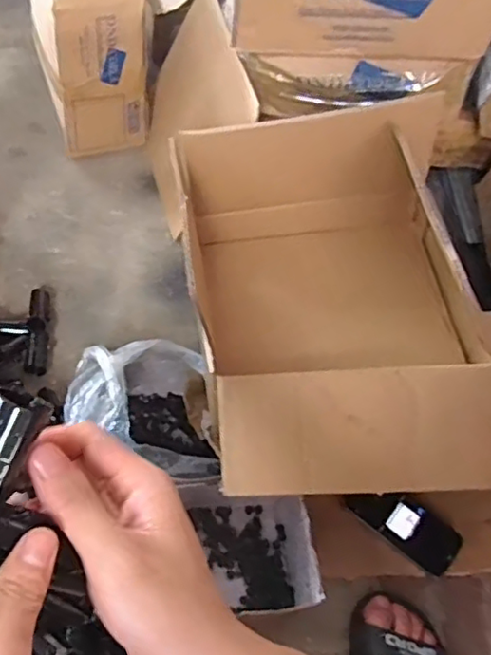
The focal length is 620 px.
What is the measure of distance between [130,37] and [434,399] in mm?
652

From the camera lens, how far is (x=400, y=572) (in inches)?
31.51

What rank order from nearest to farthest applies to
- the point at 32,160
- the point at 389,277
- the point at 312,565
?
1. the point at 312,565
2. the point at 389,277
3. the point at 32,160

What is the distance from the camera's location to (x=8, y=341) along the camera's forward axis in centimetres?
82.3

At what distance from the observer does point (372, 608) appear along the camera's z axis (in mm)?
751

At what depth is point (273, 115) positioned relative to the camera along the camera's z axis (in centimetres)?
94.4

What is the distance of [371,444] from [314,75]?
1.647ft

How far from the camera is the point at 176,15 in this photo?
1182 mm

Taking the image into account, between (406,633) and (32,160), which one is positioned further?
(32,160)

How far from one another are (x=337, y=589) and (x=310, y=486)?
0.17 m

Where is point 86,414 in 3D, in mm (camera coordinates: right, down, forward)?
(-194, 106, 720)

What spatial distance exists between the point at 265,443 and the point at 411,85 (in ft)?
1.73

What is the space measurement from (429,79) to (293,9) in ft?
0.70

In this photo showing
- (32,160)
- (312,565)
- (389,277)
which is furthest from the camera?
(32,160)

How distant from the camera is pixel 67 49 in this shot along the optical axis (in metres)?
0.92

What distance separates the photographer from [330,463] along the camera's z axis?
2.310 feet

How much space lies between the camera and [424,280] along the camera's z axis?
0.86 m

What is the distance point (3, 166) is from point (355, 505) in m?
0.81

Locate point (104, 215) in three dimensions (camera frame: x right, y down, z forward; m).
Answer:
(-0.243, -0.187, 1.033)

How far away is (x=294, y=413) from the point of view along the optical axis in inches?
28.01

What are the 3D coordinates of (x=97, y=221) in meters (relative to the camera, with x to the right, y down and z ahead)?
(-0.254, -0.176, 1.024)

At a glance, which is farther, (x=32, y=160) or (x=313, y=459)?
(x=32, y=160)
